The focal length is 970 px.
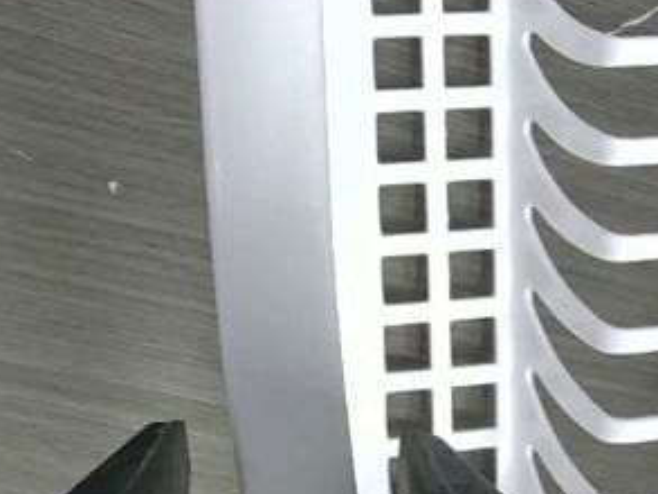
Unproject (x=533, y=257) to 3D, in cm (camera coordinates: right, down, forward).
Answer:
(5.9, 0.3, 28.2)

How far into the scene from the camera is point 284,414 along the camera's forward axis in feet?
0.448

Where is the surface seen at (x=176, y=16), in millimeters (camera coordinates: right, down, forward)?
(-42, -62, 270)

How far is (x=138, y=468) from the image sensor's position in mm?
117

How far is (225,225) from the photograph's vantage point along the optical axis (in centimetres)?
13.4

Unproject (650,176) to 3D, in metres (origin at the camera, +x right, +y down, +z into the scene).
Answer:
(0.096, -0.021, 0.296)

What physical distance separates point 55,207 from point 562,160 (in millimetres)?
146

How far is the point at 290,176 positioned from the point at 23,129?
153 mm

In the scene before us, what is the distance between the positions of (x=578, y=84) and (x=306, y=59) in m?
0.174

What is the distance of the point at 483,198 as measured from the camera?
0.285 m

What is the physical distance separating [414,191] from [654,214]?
0.252 feet

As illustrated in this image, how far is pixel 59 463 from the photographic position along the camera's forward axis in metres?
0.275

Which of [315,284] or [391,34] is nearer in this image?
[315,284]

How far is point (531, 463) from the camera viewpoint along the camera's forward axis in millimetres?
290

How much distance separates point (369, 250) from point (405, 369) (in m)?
0.038

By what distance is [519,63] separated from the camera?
27.9 centimetres

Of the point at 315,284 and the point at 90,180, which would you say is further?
the point at 90,180

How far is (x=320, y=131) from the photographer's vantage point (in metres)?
0.135

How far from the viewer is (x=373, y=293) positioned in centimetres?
27.7

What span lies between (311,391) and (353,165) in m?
0.142
